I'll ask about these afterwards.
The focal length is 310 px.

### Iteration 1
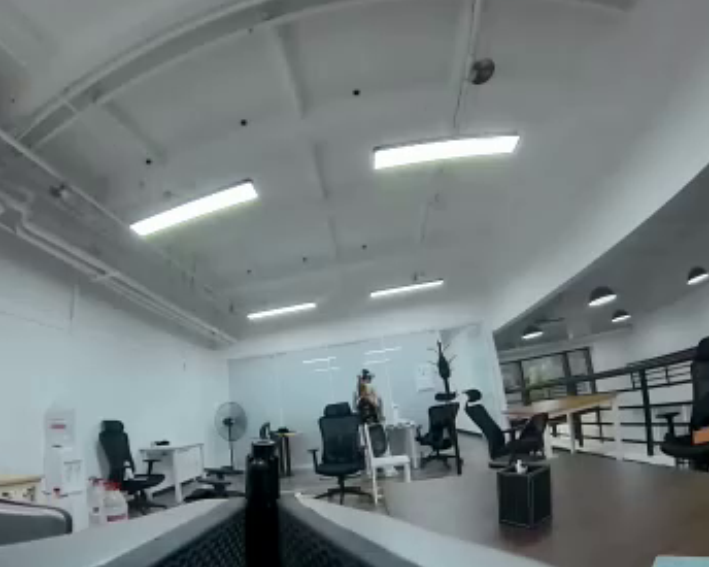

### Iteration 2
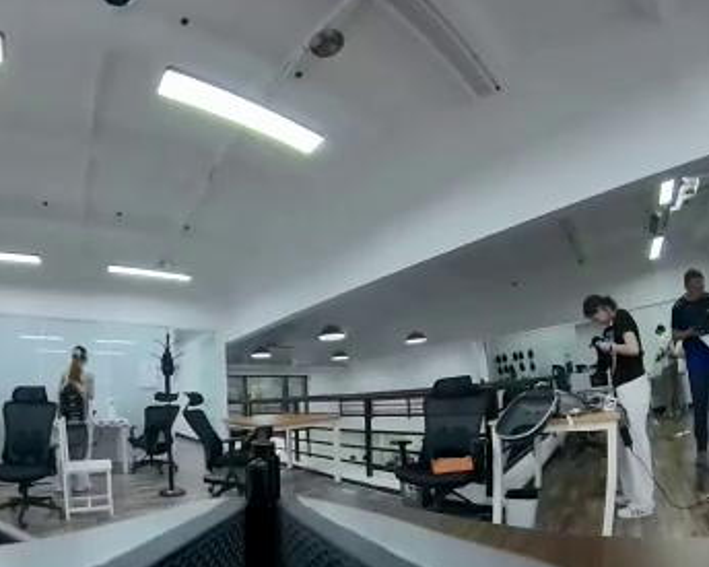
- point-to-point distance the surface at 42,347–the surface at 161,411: 218 cm
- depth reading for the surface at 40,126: 195 cm
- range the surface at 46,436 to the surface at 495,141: 446 cm
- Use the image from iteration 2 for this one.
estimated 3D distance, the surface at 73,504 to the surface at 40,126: 365 cm
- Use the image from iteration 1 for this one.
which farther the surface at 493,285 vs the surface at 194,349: the surface at 493,285
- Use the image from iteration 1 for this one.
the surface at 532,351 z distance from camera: 562 cm
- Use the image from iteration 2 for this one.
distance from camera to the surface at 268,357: 512 cm
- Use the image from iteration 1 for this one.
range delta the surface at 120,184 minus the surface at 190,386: -171 cm
